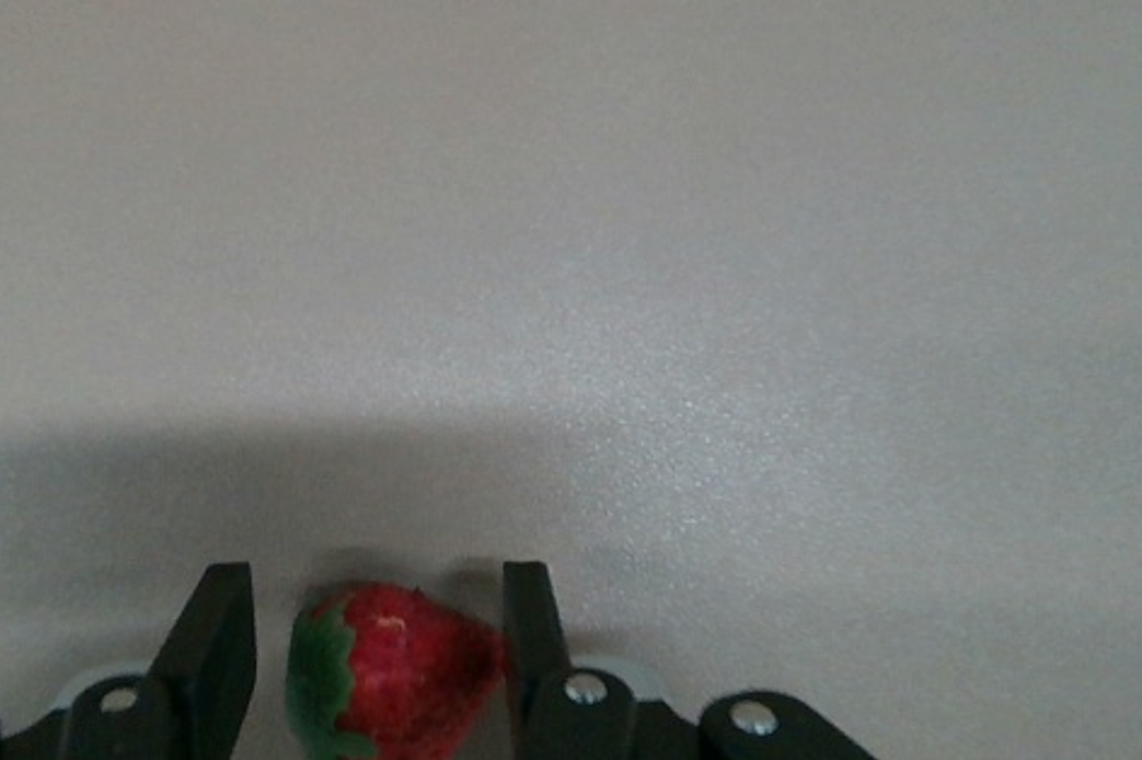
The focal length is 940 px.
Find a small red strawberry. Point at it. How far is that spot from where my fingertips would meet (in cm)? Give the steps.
Where the fingertips would meet: at (377, 606), depth ≈ 16.4 cm
Small red strawberry: at (388, 683), depth ≈ 13.9 cm
Ahead = object depth - fingertip depth = 13.9 - 16.4 = -2.5 cm
Right of the fingertips ≈ 0.3 cm
Down from the fingertips ≈ 0.3 cm
Straight-line distance = √(ahead² + right² + down²) = √((-2.5)² + 0.3² + 0.3²) = 2.5 cm
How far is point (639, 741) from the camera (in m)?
0.110
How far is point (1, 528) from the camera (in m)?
0.160
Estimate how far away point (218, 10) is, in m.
0.180
